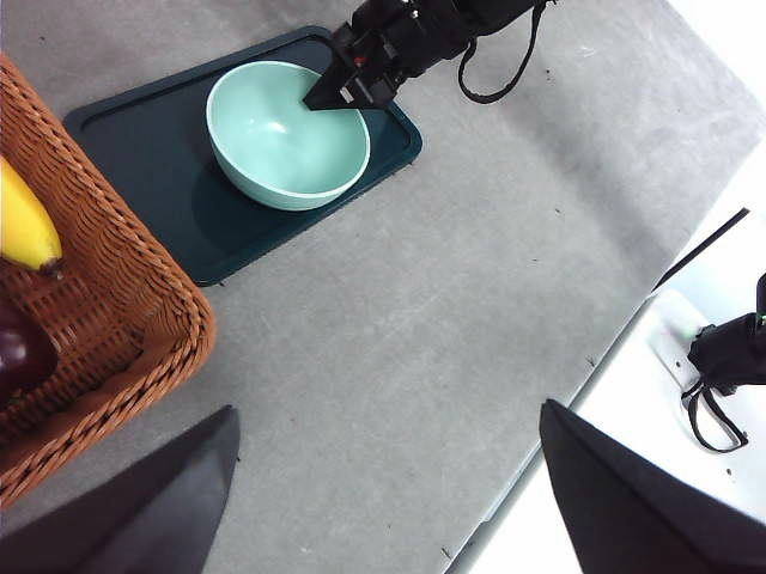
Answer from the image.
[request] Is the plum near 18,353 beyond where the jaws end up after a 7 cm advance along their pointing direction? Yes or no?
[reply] yes
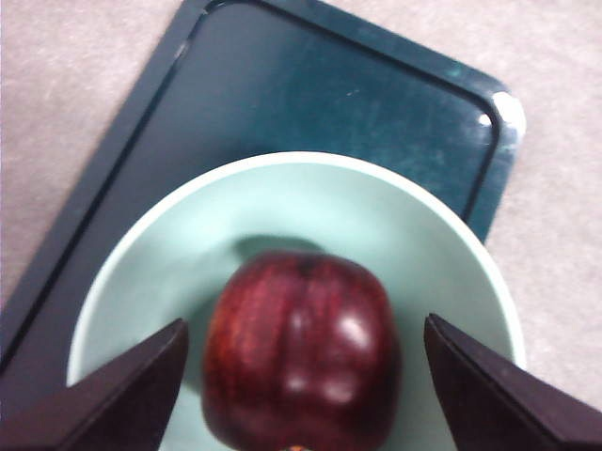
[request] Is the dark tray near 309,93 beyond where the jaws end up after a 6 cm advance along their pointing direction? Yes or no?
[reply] yes
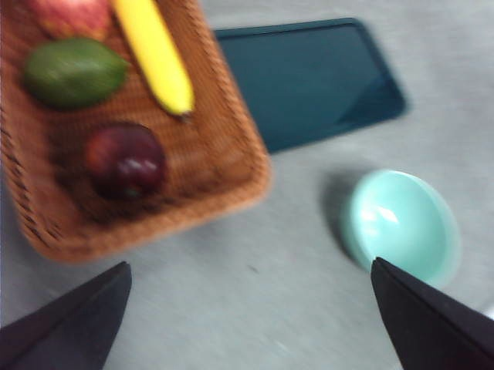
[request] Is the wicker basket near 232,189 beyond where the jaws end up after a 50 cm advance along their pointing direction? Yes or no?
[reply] no
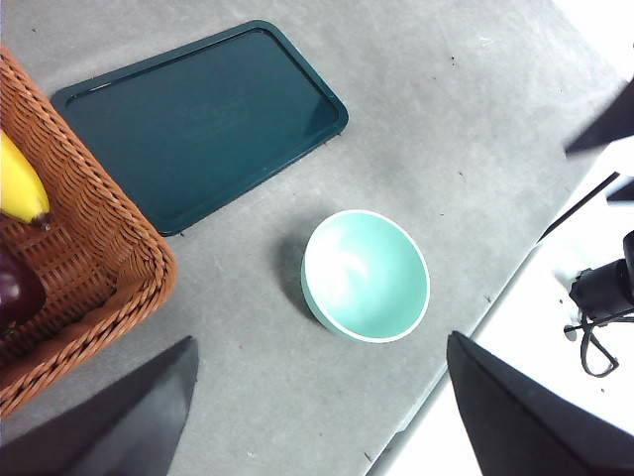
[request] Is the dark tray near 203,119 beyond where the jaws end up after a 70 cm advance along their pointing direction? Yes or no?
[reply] no
